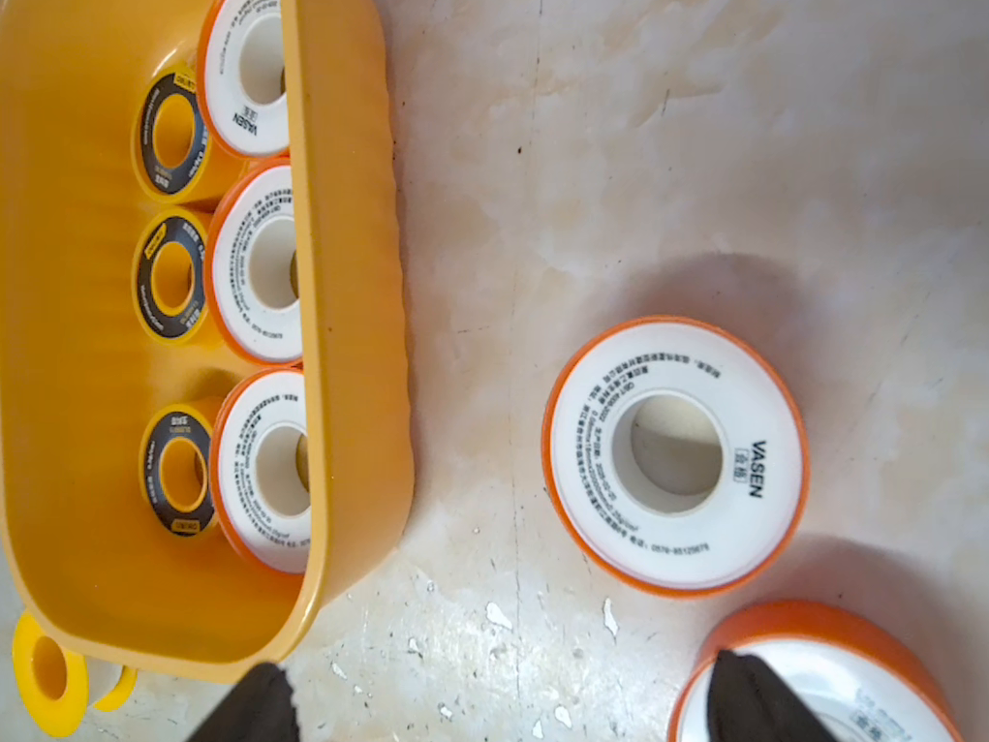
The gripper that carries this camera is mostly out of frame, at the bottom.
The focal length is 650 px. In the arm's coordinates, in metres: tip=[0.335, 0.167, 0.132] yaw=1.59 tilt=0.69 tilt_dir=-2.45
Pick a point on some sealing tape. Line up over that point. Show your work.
Sealing tape: pixel (676, 448)
Spot straight below the gripper: (665, 543)
Gap right in the image ≈ -0.002 m
Gap up in the image ≈ 0.022 m
Image right, in the arm's axes = (cos(yaw), sin(yaw)) = (cos(1.59), sin(1.59)) = (-0.019, 1.000)
Image up, in the arm's axes = (-sin(yaw), cos(yaw)) = (-1.000, -0.019)
Move = gap right × image right + gap up × image up = -0.002 × (-0.019, 1.000) + 0.022 × (-1.000, -0.019) = (-0.022, -0.002) m
New position = tip + move = (0.335, 0.167) + (-0.022, -0.002) = (0.313, 0.165) m
Distance to move = √((-0.022)² + (-0.002)²) = 0.022 m
Lined up before the move (within 0.02 m)? 0.022 ≥ 0.02, so no
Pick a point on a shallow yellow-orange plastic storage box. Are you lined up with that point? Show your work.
Shallow yellow-orange plastic storage box: pixel (147, 598)
Spot straight below the gripper: (665, 543)
Gap right in the image ≈ -0.192 m
Gap up in the image ≈ -0.037 m
Image right, in the arm's axes = (cos(yaw), sin(yaw)) = (cos(1.59), sin(1.59)) = (-0.019, 1.000)
Image up, in the arm's axes = (-sin(yaw), cos(yaw)) = (-1.000, -0.019)
Move = gap right × image right + gap up × image up = -0.192 × (-0.019, 1.000) + (-0.037) × (-1.000, -0.019) = (0.041, -0.191) m
New position = tip + move = (0.335, 0.167) + (0.041, -0.191) = (0.376, -0.024) m
Distance to move = √(0.041² + (-0.191)²) = 0.195 m
Lined up (within 0.02 m)? 0.195 ≥ 0.02, so no
